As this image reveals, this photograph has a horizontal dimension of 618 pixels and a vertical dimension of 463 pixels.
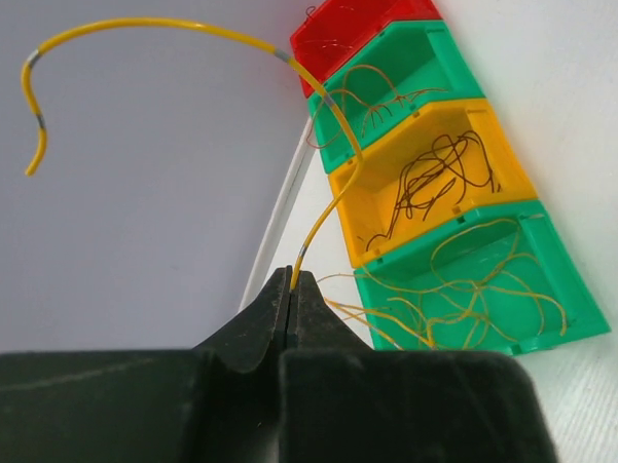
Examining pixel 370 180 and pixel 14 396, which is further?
pixel 370 180

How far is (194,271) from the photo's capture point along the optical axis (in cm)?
59.8

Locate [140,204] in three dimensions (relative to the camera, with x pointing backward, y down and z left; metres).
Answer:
(-0.512, -0.034, 0.215)

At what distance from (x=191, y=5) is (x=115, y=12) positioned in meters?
0.088

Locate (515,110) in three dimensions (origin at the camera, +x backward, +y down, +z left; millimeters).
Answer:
(-408, -124, -212)

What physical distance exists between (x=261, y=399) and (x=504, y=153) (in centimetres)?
38.2

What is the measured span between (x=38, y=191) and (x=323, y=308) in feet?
1.477

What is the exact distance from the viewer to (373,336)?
0.384m

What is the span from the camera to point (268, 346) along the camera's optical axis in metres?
0.078

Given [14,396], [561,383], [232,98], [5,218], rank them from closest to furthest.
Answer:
[14,396] → [561,383] → [5,218] → [232,98]

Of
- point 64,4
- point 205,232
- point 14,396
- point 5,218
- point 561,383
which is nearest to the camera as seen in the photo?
point 14,396

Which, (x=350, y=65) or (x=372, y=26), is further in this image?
(x=372, y=26)

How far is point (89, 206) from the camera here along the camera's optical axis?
47.3cm

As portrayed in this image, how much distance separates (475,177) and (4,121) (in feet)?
1.576

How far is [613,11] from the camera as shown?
363mm

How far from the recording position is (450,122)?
407mm

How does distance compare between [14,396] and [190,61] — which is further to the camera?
[190,61]

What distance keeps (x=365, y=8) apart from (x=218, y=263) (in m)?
0.420

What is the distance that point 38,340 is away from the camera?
1.590 ft

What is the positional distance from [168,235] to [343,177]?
25.9cm

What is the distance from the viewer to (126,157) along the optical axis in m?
0.482

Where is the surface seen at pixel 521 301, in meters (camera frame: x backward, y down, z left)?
(-0.369, 0.065, -0.197)

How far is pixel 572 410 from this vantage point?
329 millimetres
